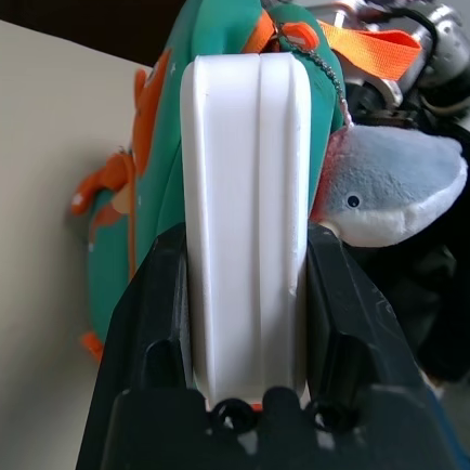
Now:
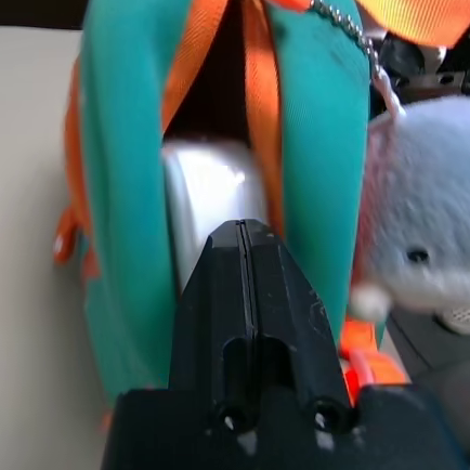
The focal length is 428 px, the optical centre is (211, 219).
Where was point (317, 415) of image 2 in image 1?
on the gripper
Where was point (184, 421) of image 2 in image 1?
on the gripper
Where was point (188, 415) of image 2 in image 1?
on the gripper
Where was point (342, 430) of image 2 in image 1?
on the gripper
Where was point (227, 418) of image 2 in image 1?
on the gripper
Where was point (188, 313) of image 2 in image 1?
on the gripper
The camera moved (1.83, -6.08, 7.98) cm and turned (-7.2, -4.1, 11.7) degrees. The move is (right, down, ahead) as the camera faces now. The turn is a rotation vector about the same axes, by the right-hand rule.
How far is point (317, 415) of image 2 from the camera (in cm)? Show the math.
Match in image 1: it moves with the camera, so can't triangulate
Depth ≈ 6.6 cm
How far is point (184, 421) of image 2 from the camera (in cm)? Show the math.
Match in image 1: it moves with the camera, so can't triangulate
Depth ≈ 6.2 cm
